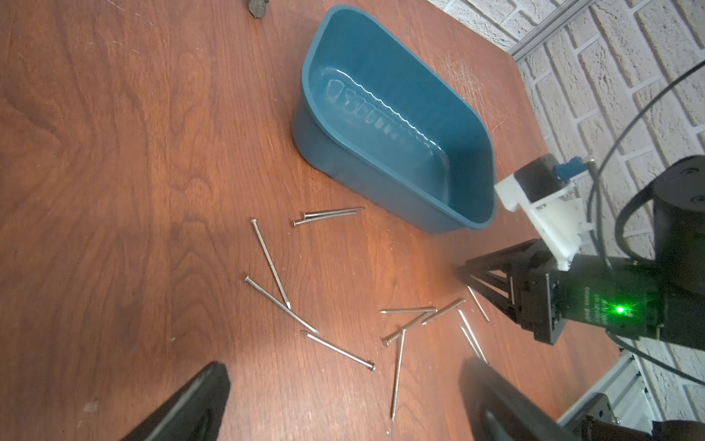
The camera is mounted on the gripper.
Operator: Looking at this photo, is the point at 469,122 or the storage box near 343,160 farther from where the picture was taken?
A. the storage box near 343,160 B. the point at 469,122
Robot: B. the point at 469,122
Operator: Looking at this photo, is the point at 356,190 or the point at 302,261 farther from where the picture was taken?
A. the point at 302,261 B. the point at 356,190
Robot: B. the point at 356,190
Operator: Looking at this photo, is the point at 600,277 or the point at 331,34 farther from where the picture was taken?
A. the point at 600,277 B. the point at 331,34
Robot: B. the point at 331,34
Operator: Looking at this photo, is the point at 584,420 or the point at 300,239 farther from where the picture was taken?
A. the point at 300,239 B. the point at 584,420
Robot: B. the point at 584,420
